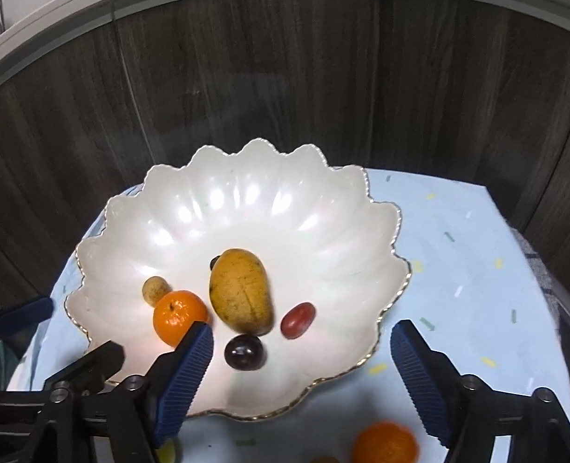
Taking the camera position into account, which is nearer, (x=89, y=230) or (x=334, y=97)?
(x=89, y=230)

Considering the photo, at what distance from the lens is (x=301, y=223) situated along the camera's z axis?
11.68 inches

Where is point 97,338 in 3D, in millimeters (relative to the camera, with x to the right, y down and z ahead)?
(-143, 78, 172)

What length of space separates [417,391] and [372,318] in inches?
3.76

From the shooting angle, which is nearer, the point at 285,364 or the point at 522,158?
the point at 285,364

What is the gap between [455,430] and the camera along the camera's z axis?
0.052 m

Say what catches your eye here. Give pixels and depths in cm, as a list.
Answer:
- mango (241, 292): 21.0 cm

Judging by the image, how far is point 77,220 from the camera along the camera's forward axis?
1.404 feet

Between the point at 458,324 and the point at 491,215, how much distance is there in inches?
6.37

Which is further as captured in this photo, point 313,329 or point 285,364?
point 313,329

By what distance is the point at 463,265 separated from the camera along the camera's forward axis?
0.812 ft

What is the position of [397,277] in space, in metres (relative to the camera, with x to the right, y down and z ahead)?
(0.075, 0.030, 0.179)

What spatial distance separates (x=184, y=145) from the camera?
1.460 feet

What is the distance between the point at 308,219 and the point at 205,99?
274 mm

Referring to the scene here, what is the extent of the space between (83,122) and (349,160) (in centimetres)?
53.0

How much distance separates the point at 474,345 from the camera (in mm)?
189

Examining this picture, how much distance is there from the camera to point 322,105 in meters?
0.500

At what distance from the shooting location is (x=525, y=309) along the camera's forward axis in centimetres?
19.6
